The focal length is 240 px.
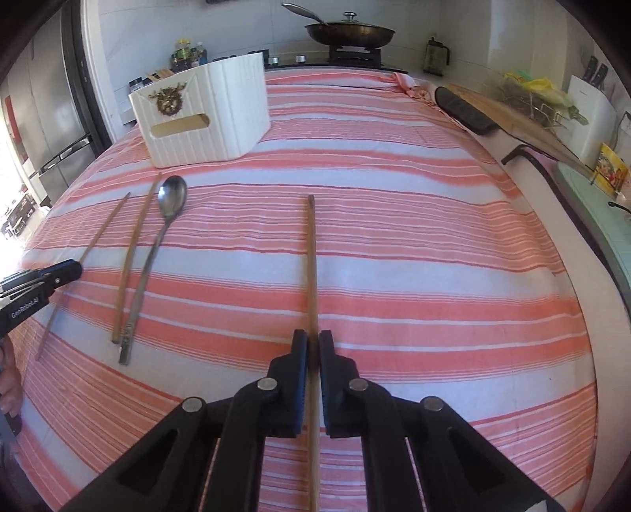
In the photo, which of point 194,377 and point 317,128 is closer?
point 194,377

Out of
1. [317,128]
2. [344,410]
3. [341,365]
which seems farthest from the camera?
[317,128]

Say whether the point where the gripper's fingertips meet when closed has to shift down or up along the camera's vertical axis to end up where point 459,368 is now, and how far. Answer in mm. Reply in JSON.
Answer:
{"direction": "down", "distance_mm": 18}

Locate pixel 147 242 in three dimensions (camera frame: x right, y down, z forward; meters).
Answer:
(-0.146, -0.026, 0.180)

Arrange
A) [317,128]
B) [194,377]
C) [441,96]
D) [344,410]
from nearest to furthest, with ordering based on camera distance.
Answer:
[344,410], [194,377], [317,128], [441,96]

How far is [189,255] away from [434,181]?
9.40 inches

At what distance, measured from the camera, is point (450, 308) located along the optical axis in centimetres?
13.4

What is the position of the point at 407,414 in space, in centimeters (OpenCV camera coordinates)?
(3.1, 4.6, 6.4)

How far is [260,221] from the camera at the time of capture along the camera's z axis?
0.616 feet

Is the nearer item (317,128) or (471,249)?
(471,249)

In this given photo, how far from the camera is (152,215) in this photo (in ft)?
0.671

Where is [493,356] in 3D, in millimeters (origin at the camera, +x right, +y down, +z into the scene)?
(113, 52, 112)

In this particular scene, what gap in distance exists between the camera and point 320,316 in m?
0.137

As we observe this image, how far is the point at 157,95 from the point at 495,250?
0.377 metres

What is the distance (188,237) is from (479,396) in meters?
0.235

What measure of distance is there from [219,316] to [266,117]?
0.917 feet

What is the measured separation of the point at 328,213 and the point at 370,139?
0.523 feet

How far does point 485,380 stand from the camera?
0.341 ft

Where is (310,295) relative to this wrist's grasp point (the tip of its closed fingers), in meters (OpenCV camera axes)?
(-0.002, -0.022, 0.015)

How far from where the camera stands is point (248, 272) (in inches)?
6.23

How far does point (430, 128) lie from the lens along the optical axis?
11.72 inches

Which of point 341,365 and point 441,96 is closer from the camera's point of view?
point 341,365

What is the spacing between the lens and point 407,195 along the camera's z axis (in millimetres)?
201

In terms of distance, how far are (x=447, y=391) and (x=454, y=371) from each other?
0.013 m

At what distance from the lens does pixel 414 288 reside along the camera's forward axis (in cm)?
14.5

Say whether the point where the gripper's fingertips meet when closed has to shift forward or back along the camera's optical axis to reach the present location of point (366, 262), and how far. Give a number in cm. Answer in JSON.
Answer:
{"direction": "forward", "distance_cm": 3.0}

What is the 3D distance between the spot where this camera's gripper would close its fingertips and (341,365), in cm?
4.3
